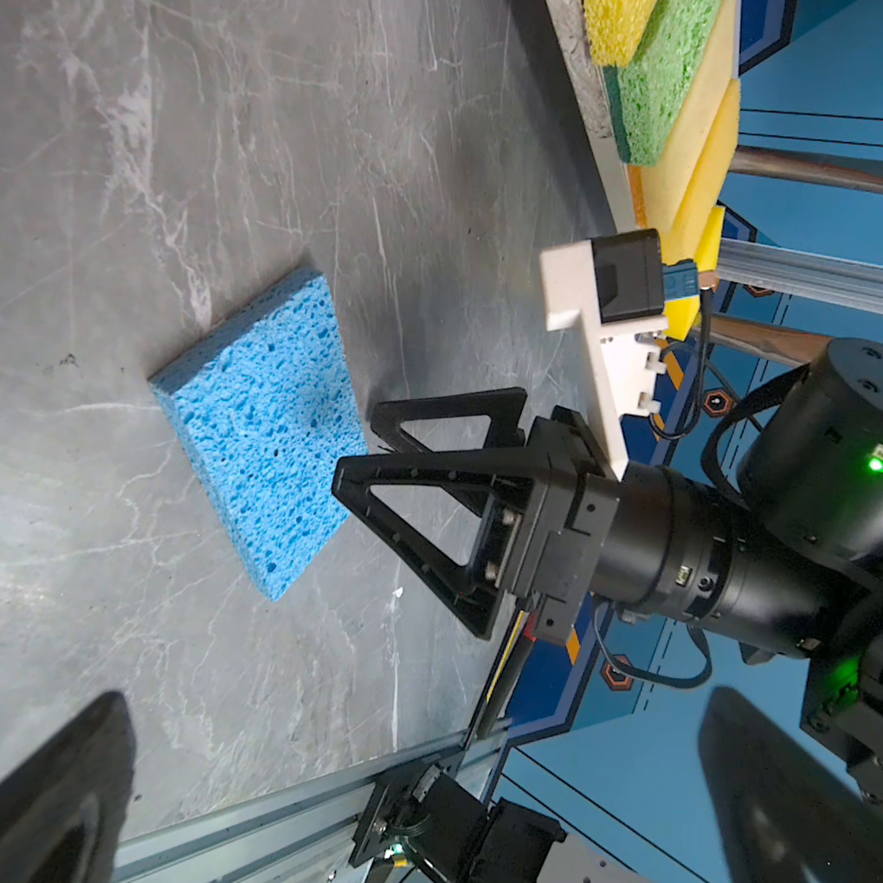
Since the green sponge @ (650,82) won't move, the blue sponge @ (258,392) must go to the right in the image to meet it.
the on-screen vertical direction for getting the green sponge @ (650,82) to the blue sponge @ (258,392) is down
